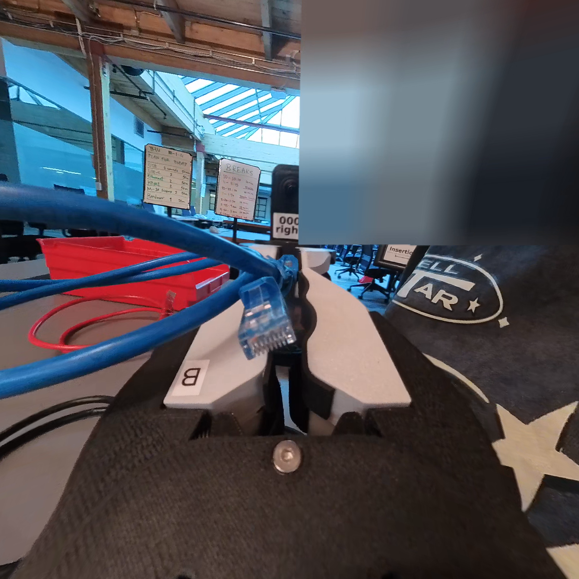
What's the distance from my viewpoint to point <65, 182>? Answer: The depth is 4.533 m.
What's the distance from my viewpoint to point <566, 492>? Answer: The depth is 0.106 m.
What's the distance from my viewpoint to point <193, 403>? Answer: The depth is 0.063 m.
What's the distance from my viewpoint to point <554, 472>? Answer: The depth is 0.112 m.
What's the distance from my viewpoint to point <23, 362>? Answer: The depth is 0.268 m.
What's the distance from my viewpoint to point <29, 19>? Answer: The depth is 3.291 m.
